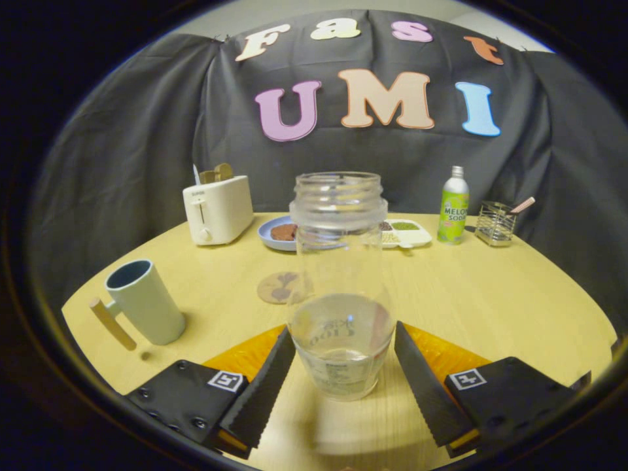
The distance from the camera to pixel [506, 251] is 34.1 cm.
The distance from the camera to pixel [254, 290] is 32.4 cm.
The distance from the camera to pixel [313, 324] is 10.0 cm.
The distance from the camera to pixel [187, 285] is 34.6 cm.
The distance from the camera to pixel [518, 323] is 16.3 cm.
